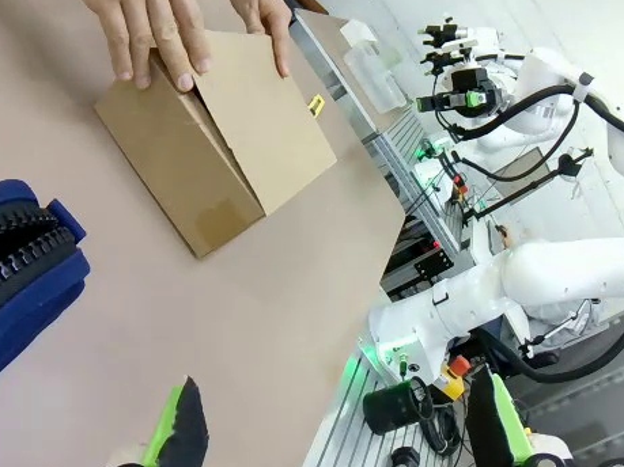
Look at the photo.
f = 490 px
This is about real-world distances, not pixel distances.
dist the spot at pixel (568, 231) to the spot at pixel (184, 83)	3.6 m
dist the spot at pixel (577, 223) to the box at (215, 152)	3.5 m
dist the spot at pixel (617, 87) to the spot at pixel (608, 2)	0.6 m
dist the spot at pixel (163, 272) to the spot at pixel (427, 151)	2.1 m
the spot at pixel (577, 223) observed depth	3.3 m
